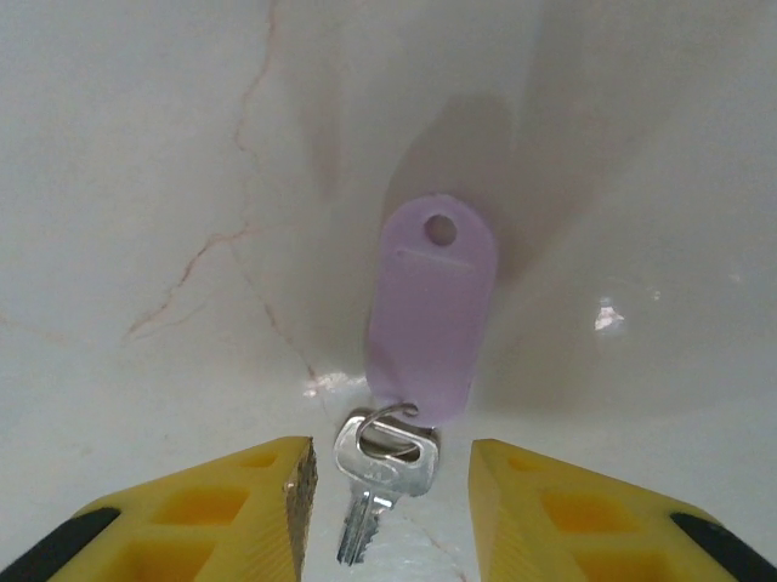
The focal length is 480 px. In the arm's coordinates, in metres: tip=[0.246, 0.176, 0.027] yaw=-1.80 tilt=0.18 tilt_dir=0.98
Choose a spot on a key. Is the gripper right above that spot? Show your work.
Key: pixel (384, 478)
Going straight down, the gripper lands at: (403, 417)
Gap right in the image ≈ -0.005 m
Gap up in the image ≈ -0.020 m
Image right, in the arm's axes = (cos(yaw), sin(yaw)) = (cos(-1.80), sin(-1.80)) = (-0.227, -0.974)
Image up, in the arm's axes = (-sin(yaw), cos(yaw)) = (0.974, -0.227)
Move = gap right * image right + gap up * image up = -0.005 * (-0.227, -0.974) + (-0.020) * (0.974, -0.227) = (-0.018, 0.009) m
Goal = tip + move = (0.246, 0.176) + (-0.018, 0.009) = (0.228, 0.185) m
Length of the move = sqrt((-0.018)^2 + 0.009^2) = 0.02012 m
Lined up (within 0.02 m)? 0.02012 >= 0.02, so no
